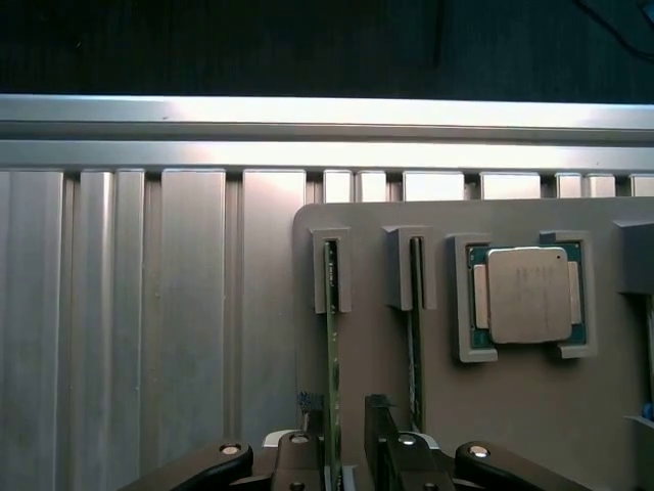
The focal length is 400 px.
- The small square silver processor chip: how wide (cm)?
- Around 3.7 centimeters.
